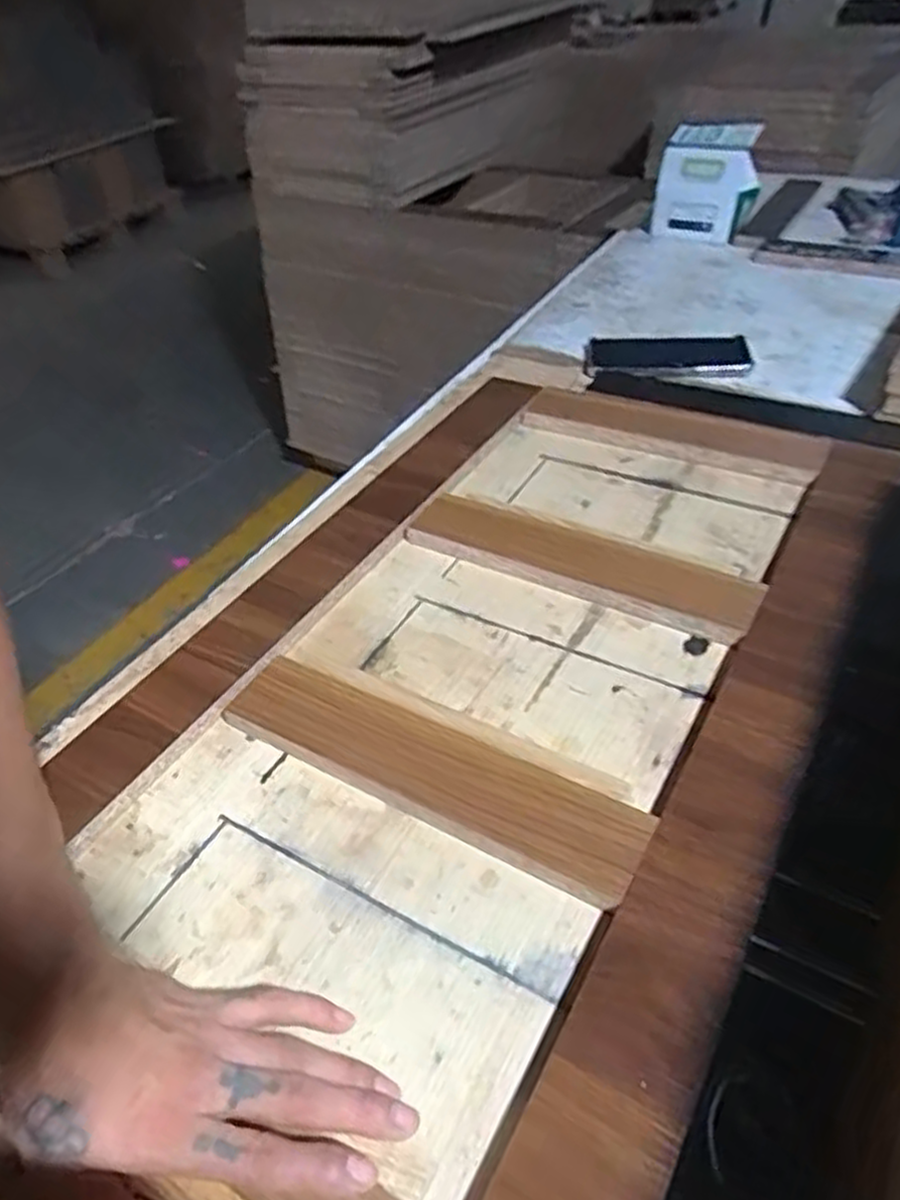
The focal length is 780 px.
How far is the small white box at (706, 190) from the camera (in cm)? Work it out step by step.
Endpoints: (707, 123), (708, 244)
True span ~ 16.7 cm
Apparent span = sqrt((708 - 707)**2 + (244 - 123)**2) = 121 px
Depth = focal length * true span / apparent span = 780 * 16.7 / 121 = 107.7 cm
